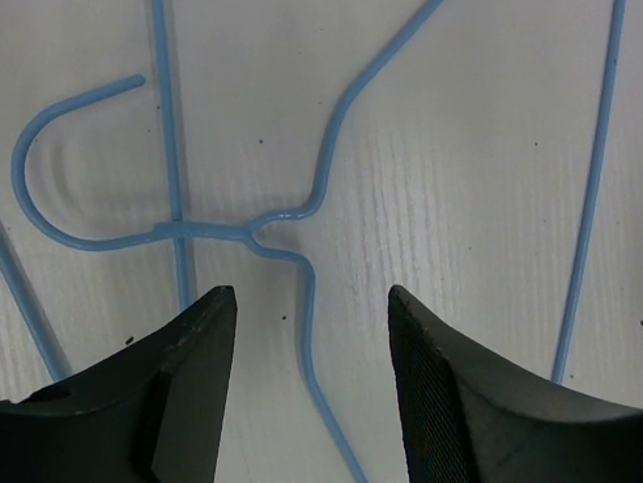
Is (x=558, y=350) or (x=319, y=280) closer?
(x=319, y=280)

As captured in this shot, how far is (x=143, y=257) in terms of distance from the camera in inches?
7.08

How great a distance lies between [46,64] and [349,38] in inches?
4.15

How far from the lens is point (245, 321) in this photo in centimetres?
19.1

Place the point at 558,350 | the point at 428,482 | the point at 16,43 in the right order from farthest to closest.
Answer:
the point at 558,350 → the point at 16,43 → the point at 428,482

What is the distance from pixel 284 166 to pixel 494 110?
0.284 feet

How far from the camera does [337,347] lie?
0.200 m

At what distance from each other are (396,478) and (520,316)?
3.33 inches

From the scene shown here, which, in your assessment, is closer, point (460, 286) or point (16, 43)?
point (16, 43)

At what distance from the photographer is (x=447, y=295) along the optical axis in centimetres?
20.7

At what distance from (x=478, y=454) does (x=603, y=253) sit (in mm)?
184

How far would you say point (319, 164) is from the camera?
0.621ft

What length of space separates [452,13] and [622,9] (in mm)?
74

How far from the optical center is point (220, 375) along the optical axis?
0.418 feet

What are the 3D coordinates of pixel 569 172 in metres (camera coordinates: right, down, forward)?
(0.102, -0.029, 0.212)

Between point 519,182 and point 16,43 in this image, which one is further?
point 519,182

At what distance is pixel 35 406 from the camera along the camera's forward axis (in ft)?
0.214

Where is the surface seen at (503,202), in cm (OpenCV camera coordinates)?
(7.3, -1.6, 20.8)

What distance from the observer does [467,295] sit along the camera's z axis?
8.23 inches

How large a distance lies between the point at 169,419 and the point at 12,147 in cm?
12.9

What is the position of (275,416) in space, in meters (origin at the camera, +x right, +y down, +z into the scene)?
(-0.018, 0.068, 0.198)

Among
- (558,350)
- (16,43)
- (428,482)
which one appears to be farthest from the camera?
(558,350)

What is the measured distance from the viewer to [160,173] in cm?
17.7
